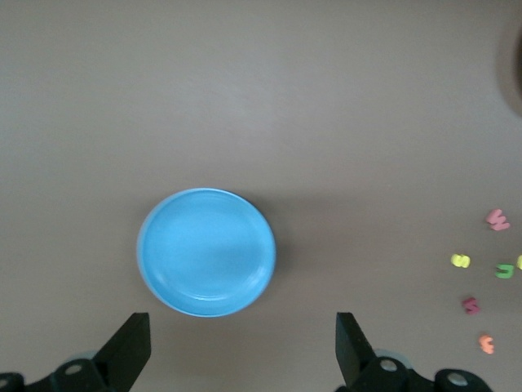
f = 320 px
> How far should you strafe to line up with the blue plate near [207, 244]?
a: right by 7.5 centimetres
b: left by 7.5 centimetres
b
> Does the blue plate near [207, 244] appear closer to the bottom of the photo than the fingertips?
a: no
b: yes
a
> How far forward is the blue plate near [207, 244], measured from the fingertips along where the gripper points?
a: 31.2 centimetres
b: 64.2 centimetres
a
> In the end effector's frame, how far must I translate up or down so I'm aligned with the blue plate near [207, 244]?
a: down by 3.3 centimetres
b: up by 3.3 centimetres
a
